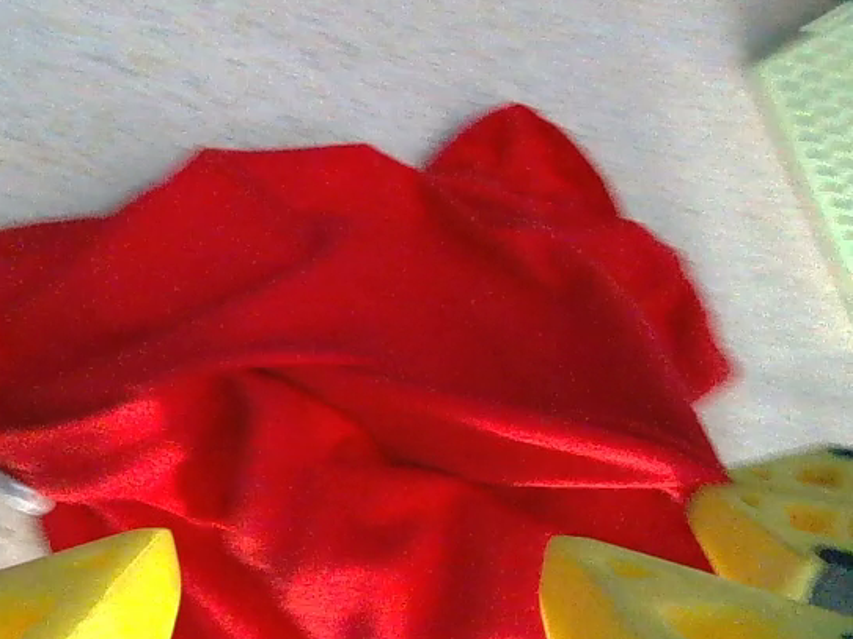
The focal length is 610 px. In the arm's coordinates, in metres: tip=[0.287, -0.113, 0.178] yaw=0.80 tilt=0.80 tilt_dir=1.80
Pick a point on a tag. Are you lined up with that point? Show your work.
Tag: at (13, 493)
Where the gripper would land if lowered straight down: (180, 503)
Error right in the image: about -0.049 m
Error up in the image: about 0.002 m
Image right, in the arm's axes = (cos(yaw), sin(yaw)) = (cos(0.80), sin(0.80)) = (0.697, 0.717)
Image up, in the arm's axes = (-sin(yaw), cos(yaw)) = (-0.717, 0.697)
Move = error right * image right + error up * image up = -0.049 * (0.697, 0.717) + 0.002 * (-0.717, 0.697) = (-0.036, -0.034) m
Target = tip + move = (0.287, -0.113) + (-0.036, -0.034) = (0.251, -0.147) m
Distance to move = sqrt((-0.036)^2 + (-0.034)^2) = 0.050 m
Lined up (within 0.02 m)? 0.050 >= 0.02, so no
